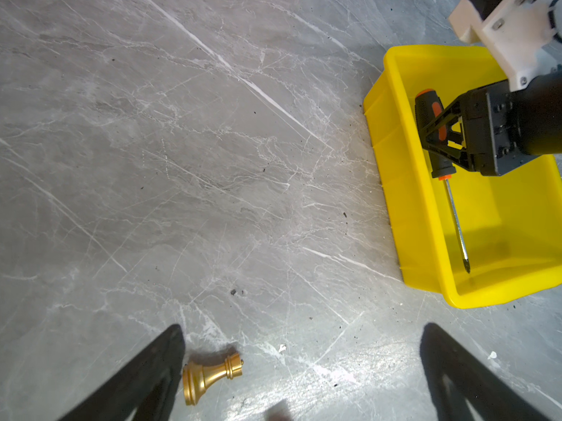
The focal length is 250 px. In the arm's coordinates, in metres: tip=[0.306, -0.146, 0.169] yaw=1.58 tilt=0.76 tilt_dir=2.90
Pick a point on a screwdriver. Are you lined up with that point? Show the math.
Screwdriver: pixel (428, 103)
Spot straight below the gripper: (267, 297)
Offset right in the picture: about 0.178 m
Offset up in the picture: about 0.201 m
Picture right, in the arm's axes = (cos(yaw), sin(yaw)) = (cos(1.58), sin(1.58)) = (-0.009, 1.000)
Picture up, in the arm's axes = (-sin(yaw), cos(yaw)) = (-1.000, -0.009)
Move = offset right * picture right + offset up * picture up = 0.178 * (-0.009, 1.000) + 0.201 * (-1.000, -0.009) = (-0.203, 0.176) m
New position = tip + move = (0.306, -0.146) + (-0.203, 0.176) = (0.103, 0.030) m
Distance to move = sqrt((-0.203)^2 + 0.176^2) = 0.269 m
Lined up (within 0.02 m)? 0.269 >= 0.02, so no
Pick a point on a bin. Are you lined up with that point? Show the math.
Bin: pixel (525, 243)
Spot straight below the gripper: (267, 297)
Offset right in the picture: about 0.301 m
Offset up in the picture: about 0.051 m
Picture right, in the arm's axes = (cos(yaw), sin(yaw)) = (cos(1.58), sin(1.58)) = (-0.009, 1.000)
Picture up, in the arm's axes = (-sin(yaw), cos(yaw)) = (-1.000, -0.009)
Move = offset right * picture right + offset up * picture up = 0.301 * (-0.009, 1.000) + 0.051 * (-1.000, -0.009) = (-0.054, 0.301) m
New position = tip + move = (0.306, -0.146) + (-0.054, 0.301) = (0.252, 0.155) m
Distance to move = sqrt((-0.054)^2 + 0.301^2) = 0.306 m
Lined up (within 0.02 m)? 0.306 >= 0.02, so no
